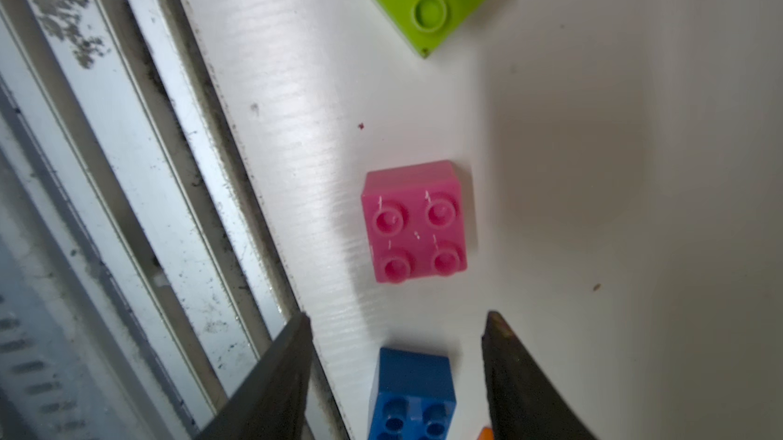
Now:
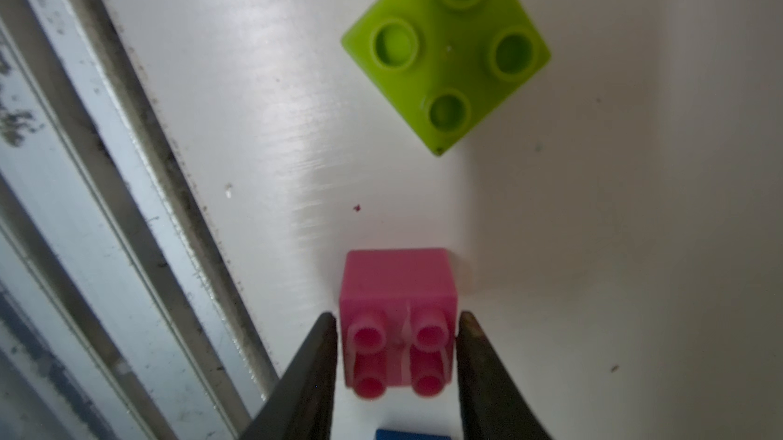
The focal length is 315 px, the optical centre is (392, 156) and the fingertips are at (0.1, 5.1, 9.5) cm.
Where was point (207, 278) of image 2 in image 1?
[234, 189]
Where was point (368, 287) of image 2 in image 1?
[385, 185]
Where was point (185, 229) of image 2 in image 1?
[217, 143]
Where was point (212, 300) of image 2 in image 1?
[238, 210]
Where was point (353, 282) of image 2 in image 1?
[372, 185]
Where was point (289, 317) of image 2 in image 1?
[303, 230]
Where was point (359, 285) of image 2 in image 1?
[377, 185]
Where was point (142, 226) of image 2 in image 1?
[182, 142]
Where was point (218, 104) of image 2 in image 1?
[248, 32]
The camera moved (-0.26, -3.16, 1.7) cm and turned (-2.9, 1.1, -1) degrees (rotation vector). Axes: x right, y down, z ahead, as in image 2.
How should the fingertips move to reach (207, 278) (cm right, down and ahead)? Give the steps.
In image 1: (234, 189)
Lens distortion: small
Corrected for the turn = (234, 189) rotated by (2.9, -1.1, 1) degrees = (227, 170)
Parallax in y = 170 − 278 = -108 px
Pixels from centre = 170 − 156 = 14 px
Depth = (focal length × move down − pixels from centre × move ahead) ÷ parallax = (315 × (-3.16) − 14 × 1.7) ÷ (-108) = (-995.4 − 23.8) ÷ (-108) = -1019.2 ÷ (-108) = 9.4 cm
Right of the camera ≈ -5.6 cm
Down from the camera ≈ 3.4 cm
Offset = (right, down, depth) − fingertips = (-5.6, 3.4, 9.4) − (0.1, 5.1, 9.5) = (-5.7, -1.7, -0.1) cm
Would the fingertips close on that exact spot? no
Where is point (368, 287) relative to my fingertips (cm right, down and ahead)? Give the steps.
In image 1: (385, 185)
Lens distortion: small
Corrected for the turn = (385, 185) rotated by (2.9, -1.1, 1) degrees = (379, 169)
Parallax in y = 169 − 287 = -118 px
Pixels from centre = 169 − 156 = 13 px
Depth = (focal length × move down − pixels from centre × move ahead) ÷ parallax = (315 × (-3.16) − 13 × 1.7) ÷ (-118) = (-995.4 − 22.1) ÷ (-118) = -1017.5 ÷ (-118) = 8.6 cm
Right of the camera ≈ -0.7 cm
Down from the camera ≈ 3.4 cm
Offset = (right, down, depth) − fingertips = (-0.7, 3.4, 8.6) − (0.1, 5.1, 9.5) = (-0.8, -1.7, -0.9) cm
Would the fingertips close on that exact spot? no
